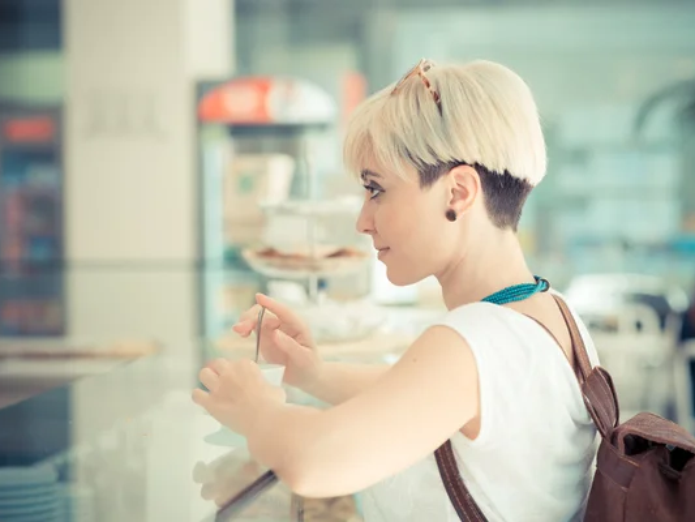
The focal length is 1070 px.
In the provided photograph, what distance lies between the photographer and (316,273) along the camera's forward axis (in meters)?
2.12

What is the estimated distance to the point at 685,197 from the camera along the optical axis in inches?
253

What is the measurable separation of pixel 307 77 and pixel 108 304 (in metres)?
1.80

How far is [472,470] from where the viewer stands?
1.06 m

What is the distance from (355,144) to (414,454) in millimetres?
347

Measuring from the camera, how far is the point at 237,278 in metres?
5.93

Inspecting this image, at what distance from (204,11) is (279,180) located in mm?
1221

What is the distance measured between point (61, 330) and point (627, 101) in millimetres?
3615

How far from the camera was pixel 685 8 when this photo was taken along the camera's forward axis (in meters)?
6.33

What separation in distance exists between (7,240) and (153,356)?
4609mm

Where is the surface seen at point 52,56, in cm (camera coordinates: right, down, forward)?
(-180, -125, 650)

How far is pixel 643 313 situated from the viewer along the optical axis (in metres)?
5.86

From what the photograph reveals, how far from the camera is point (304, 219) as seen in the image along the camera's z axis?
2.28m

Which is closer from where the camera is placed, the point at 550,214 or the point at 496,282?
the point at 496,282

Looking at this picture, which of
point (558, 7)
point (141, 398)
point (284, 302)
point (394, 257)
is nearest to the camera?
point (394, 257)

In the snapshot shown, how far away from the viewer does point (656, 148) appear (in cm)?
644

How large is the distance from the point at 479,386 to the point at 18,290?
572 centimetres

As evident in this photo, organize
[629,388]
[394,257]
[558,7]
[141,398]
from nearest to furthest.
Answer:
1. [394,257]
2. [141,398]
3. [629,388]
4. [558,7]

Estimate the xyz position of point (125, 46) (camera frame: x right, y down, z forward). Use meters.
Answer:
(-1.23, -1.19, 5.93)

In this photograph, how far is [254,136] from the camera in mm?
5850

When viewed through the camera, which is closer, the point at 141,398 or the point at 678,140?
the point at 141,398

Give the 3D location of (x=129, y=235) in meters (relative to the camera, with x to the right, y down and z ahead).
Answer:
(-1.22, -0.14, 5.98)

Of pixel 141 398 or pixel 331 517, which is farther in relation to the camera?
pixel 141 398
